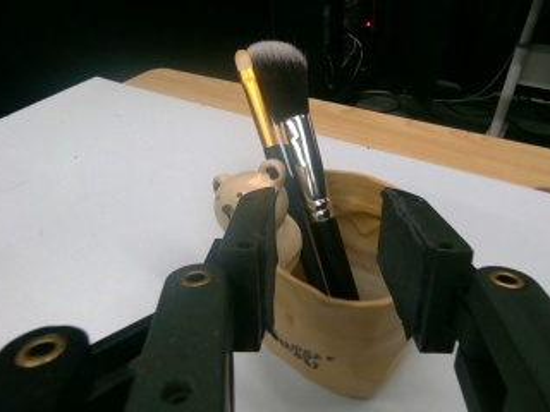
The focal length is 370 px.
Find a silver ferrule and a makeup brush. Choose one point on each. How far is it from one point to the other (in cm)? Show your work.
Silver ferrule: pixel (296, 127), depth ≈ 15.2 cm
Makeup brush: pixel (277, 59), depth ≈ 15.3 cm
Gap across the image ≈ 3.0 cm
Depth gap = 15.3 - 15.2 = 0.1 cm
Distance = sqrt(gap across the image^2 + depth gap^2) = sqrt(3.0^2 + 0.1^2) = 3.0 cm
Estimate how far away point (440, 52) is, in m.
1.443
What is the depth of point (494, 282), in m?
0.067
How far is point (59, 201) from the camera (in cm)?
30.2
